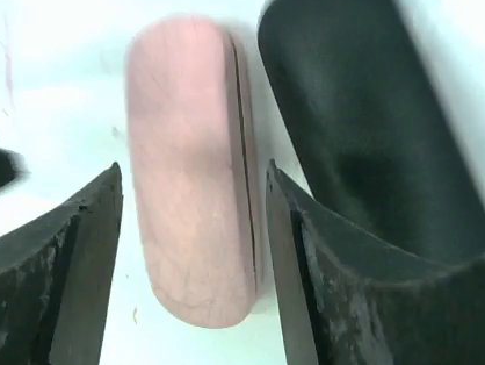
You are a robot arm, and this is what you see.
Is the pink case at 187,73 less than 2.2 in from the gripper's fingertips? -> no
